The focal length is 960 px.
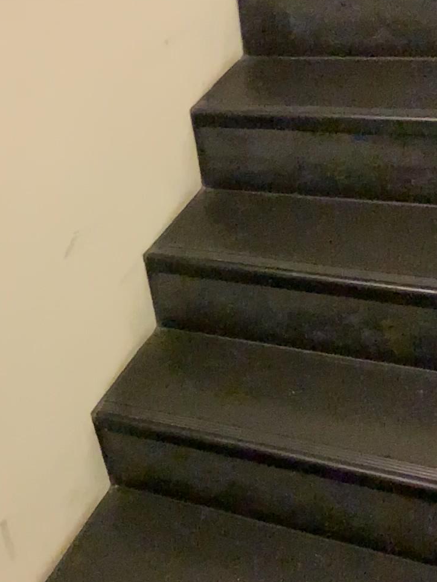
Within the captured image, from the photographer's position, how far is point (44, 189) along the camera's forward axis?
1481 millimetres

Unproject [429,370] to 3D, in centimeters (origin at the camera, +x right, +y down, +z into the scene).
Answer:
(35, 13, 163)

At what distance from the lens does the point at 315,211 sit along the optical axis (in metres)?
1.84

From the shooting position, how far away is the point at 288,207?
1.87 m

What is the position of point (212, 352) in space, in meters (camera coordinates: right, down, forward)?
(-0.01, 0.11, 1.78)

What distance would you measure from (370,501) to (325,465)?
3.6 inches

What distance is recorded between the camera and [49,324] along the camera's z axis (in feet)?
5.06

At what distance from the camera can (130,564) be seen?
1613mm

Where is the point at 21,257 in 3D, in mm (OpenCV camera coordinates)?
(-300, -51, 1450)

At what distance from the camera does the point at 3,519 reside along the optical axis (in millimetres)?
1486

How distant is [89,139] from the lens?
1581mm

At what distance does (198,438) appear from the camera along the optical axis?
162cm

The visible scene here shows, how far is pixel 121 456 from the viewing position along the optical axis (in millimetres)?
1699
